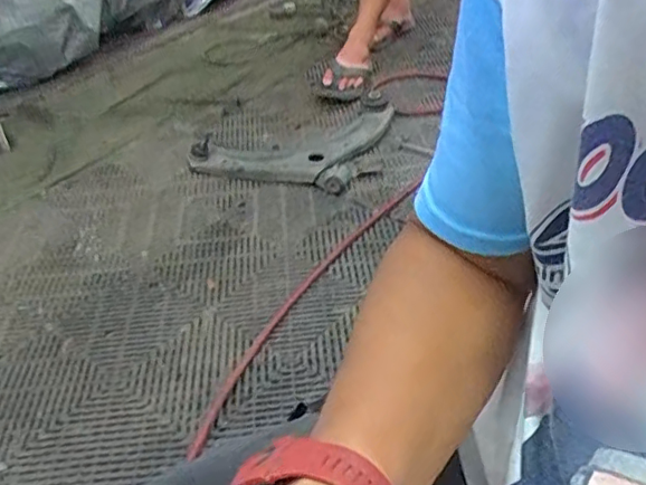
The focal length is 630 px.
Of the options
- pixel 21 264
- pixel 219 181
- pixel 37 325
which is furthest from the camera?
pixel 219 181

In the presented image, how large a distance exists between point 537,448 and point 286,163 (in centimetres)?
111.9

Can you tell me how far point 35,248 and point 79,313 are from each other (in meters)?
0.25

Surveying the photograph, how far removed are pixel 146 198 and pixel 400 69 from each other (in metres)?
0.80

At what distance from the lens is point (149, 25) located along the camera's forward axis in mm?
2045

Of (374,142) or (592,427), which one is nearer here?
(592,427)

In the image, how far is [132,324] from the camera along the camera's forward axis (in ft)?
3.63

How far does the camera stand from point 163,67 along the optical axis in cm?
195.2

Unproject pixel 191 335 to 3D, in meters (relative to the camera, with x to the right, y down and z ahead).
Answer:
(-0.222, 0.158, 1.070)

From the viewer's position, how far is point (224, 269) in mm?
1194

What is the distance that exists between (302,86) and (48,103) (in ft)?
2.39

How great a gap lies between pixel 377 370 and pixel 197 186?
114.9 centimetres

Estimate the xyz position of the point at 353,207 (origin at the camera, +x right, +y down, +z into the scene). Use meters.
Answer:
(0.065, -0.074, 1.330)

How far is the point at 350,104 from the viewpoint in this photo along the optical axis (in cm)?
162.7

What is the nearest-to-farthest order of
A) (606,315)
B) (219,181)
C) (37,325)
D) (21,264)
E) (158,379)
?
(606,315), (158,379), (37,325), (21,264), (219,181)

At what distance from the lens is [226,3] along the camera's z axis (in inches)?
88.04

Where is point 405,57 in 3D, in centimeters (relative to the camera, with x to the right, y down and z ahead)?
(23.6, -53.1, 181.4)

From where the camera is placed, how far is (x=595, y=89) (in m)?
0.26

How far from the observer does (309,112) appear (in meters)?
1.67

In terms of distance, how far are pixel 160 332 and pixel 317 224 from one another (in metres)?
0.38

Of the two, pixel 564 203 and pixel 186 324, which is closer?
pixel 564 203

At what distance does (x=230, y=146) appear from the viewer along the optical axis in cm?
152.2

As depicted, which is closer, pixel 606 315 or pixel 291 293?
pixel 606 315
